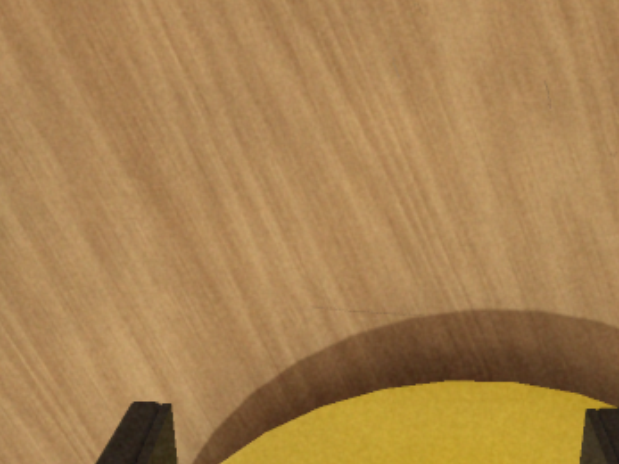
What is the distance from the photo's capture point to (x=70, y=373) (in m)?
0.284

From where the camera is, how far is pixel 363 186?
0.250 meters

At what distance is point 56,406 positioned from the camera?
11.40 inches

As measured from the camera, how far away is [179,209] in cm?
25.7

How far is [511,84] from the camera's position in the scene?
23.4cm

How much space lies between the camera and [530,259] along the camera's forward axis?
0.257m

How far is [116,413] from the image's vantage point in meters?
0.289
